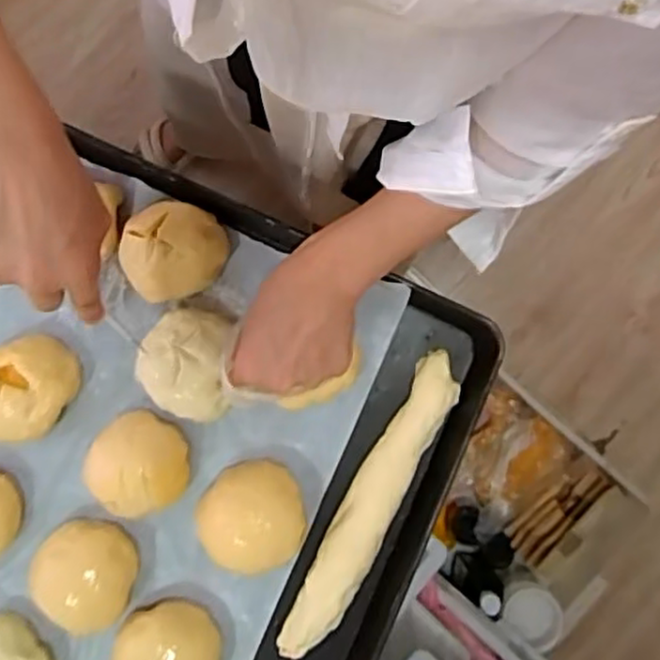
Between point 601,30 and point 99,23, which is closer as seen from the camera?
point 601,30

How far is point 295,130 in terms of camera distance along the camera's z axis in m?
0.511

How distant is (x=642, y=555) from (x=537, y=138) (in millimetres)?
1228

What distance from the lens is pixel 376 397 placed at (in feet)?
1.816

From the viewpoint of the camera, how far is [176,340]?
0.523m

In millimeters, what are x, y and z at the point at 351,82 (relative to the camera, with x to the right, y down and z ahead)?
(11, -123, 330)

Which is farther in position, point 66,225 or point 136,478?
point 136,478

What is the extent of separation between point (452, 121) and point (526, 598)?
3.548 feet

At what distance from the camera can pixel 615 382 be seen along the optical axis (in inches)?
53.70

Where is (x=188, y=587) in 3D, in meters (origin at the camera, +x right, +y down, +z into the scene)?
(-0.104, 0.185, 0.562)

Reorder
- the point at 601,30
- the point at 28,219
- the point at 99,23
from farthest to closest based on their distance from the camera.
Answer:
the point at 99,23 > the point at 28,219 > the point at 601,30

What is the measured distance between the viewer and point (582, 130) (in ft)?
1.104

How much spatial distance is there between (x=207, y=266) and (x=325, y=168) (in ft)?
0.425

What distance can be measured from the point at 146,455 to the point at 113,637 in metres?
0.151

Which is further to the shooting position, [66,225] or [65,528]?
[65,528]

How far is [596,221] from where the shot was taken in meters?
1.349

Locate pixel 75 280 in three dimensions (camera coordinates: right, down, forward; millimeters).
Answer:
(-141, -30, 394)

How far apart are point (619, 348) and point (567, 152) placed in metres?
1.108

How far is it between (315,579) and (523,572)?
89.0 cm

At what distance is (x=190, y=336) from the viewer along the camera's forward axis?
52.1 cm

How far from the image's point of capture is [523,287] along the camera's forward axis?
133.6 centimetres

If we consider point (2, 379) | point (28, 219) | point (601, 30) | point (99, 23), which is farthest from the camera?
point (99, 23)

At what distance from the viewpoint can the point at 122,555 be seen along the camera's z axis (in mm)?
541
